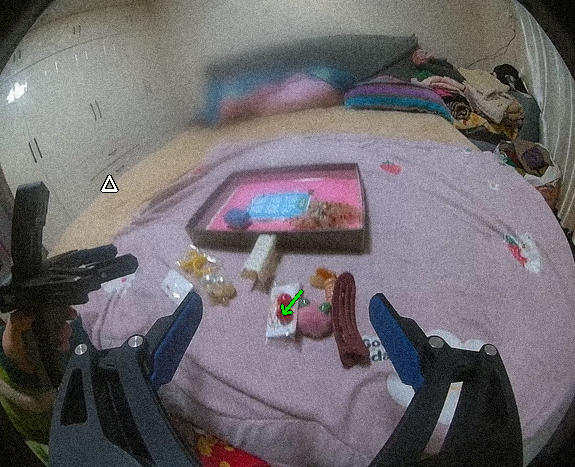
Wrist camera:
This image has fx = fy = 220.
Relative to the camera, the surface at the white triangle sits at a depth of 1704 millimeters.
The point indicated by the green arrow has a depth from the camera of 229 millimeters.
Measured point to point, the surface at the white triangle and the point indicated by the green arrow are 2427 millimeters apart.
